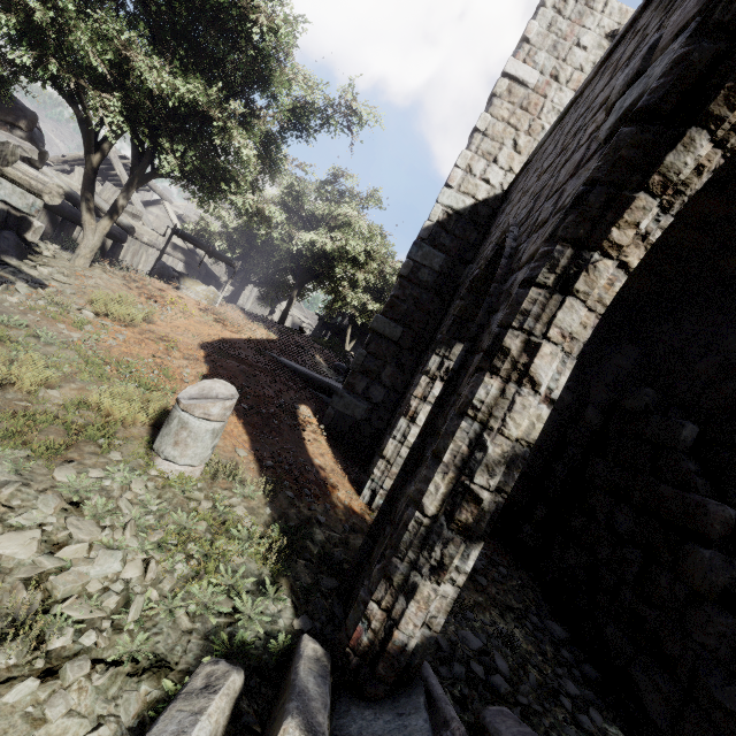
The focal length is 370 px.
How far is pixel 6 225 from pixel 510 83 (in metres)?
9.92

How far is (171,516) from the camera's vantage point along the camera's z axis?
3098mm

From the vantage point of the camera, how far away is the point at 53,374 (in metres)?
4.05

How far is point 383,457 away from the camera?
17.5 feet

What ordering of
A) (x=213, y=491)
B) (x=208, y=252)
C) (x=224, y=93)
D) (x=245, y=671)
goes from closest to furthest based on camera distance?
(x=245, y=671) < (x=213, y=491) < (x=224, y=93) < (x=208, y=252)

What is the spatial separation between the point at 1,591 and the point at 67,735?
871 millimetres

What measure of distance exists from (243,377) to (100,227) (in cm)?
485

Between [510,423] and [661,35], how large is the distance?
283cm

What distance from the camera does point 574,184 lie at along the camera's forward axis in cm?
290

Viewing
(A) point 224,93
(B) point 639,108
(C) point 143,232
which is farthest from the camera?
(C) point 143,232

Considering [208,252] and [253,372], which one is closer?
[253,372]

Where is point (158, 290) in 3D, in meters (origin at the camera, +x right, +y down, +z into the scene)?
(-5.11, -1.89, 8.95)

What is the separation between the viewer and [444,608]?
242cm

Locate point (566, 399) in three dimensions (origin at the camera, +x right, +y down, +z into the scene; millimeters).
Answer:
(3369, 537, 6250)

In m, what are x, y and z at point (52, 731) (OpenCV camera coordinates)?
(-1.43, 1.65, 1.66)

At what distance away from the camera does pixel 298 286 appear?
19734mm

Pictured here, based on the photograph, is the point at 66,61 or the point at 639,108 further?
the point at 66,61

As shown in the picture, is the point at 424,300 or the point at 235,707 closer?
the point at 235,707

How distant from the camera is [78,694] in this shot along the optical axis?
1.83 m

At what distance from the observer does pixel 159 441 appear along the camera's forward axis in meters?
3.65

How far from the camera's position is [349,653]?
2422mm

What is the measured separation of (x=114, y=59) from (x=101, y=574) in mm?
8262

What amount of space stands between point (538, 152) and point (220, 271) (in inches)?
1183
